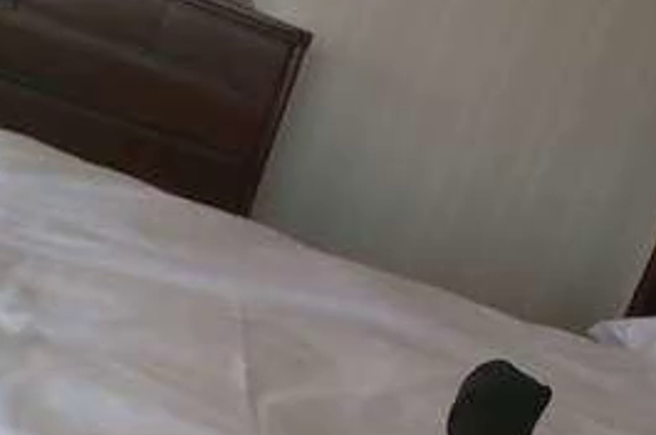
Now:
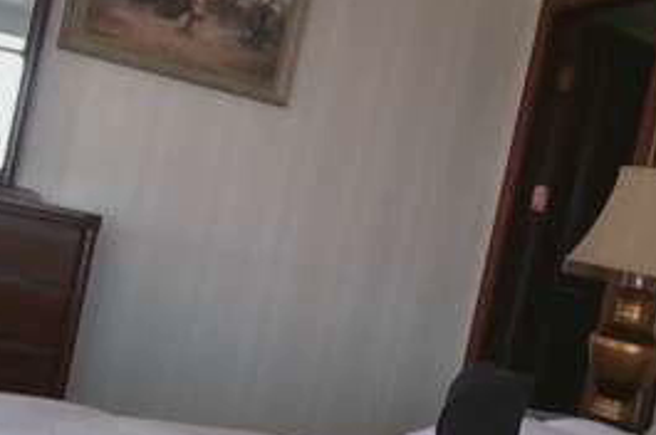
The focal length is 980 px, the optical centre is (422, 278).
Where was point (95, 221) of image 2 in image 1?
[304, 38]
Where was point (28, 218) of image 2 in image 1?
[240, 25]
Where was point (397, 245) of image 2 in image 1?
[607, 115]
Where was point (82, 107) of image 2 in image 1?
out of view
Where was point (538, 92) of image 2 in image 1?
out of view
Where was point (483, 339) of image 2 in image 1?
out of view
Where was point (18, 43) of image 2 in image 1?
out of view
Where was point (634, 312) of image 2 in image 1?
out of view
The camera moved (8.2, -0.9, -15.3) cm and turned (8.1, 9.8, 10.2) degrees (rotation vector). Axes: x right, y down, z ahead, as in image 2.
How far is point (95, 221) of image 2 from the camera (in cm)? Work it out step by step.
Same point in image 1: (304, 38)
Lens distortion: small
Corrected for the turn = (304, 38) rotated by (-8.1, -9.8, -10.2) degrees = (104, 214)
Shift in x = 104 - 95 = 9 px, too small to triangulate
Depth by eye ≈ 284.6 cm
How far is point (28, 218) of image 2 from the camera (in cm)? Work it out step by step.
Same point in image 1: (240, 25)
Lens distortion: small
Corrected for the turn = (240, 25) rotated by (-8.1, -9.8, -10.2) degrees = (35, 211)
Shift in x = 35 - 28 = 7 px, too small to triangulate
Depth by eye ≈ 277.4 cm
